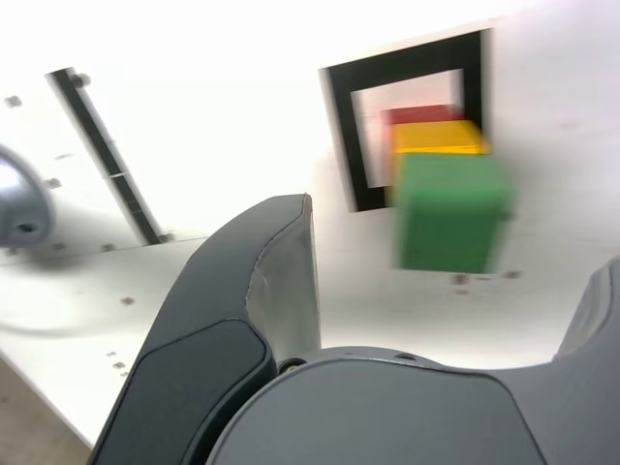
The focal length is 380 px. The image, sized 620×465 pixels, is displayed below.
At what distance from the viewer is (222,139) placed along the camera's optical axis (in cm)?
27.4

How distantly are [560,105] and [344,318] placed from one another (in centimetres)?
23.4

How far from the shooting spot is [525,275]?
0.30m

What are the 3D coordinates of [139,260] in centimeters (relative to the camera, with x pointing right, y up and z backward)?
(-15.5, -2.5, -35.1)

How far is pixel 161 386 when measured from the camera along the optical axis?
2.57 inches

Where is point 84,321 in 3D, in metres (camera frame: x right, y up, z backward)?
(-0.244, -0.097, -0.411)

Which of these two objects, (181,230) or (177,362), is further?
(181,230)

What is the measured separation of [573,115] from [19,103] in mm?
385

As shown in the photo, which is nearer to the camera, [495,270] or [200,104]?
[200,104]

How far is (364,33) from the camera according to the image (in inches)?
8.84

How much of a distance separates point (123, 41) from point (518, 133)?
26.5 centimetres

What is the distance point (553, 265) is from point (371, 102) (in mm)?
193

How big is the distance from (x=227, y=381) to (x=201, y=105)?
0.24m

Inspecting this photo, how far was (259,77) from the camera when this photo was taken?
0.810ft

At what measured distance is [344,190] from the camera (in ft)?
0.93

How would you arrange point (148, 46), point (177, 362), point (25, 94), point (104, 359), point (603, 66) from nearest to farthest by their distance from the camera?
point (177, 362), point (603, 66), point (148, 46), point (25, 94), point (104, 359)

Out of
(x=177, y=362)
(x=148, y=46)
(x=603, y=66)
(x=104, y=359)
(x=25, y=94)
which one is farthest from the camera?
(x=104, y=359)

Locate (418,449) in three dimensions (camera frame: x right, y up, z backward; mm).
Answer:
(14, -28, -49)

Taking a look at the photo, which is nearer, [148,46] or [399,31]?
[399,31]

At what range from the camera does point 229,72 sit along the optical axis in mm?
248

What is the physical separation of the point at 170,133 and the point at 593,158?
0.29m

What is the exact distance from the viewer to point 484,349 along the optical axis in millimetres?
350

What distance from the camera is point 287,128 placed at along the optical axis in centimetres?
26.3
